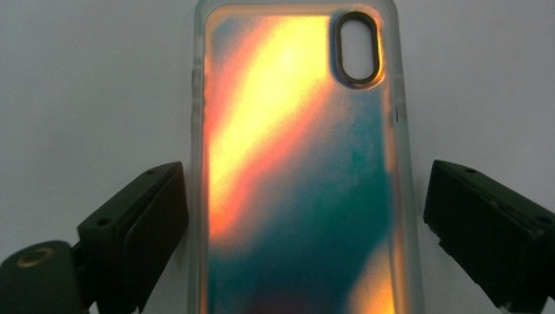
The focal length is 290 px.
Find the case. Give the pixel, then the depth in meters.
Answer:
(295,170), 0.104 meters

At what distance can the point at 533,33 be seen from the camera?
4.73 inches

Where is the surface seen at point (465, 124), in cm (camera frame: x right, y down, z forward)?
(7.5, -1.3, 11.3)

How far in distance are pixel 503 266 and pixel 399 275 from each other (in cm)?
4.3

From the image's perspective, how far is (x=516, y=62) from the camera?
118 mm

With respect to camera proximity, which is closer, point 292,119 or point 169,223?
point 169,223

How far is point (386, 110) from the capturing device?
0.11m

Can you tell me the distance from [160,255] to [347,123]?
0.254 ft

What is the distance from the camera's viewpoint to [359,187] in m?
0.11

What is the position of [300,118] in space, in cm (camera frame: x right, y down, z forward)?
(0.8, -1.5, 10.8)

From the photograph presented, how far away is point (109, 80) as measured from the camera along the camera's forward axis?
0.351 ft

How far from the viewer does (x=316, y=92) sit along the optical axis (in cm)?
11.0

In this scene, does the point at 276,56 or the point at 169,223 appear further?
the point at 276,56

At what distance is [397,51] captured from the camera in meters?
0.12

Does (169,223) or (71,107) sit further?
(71,107)

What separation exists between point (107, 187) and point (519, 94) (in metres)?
0.17

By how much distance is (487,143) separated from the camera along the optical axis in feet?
0.37

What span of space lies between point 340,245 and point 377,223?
0.071ft
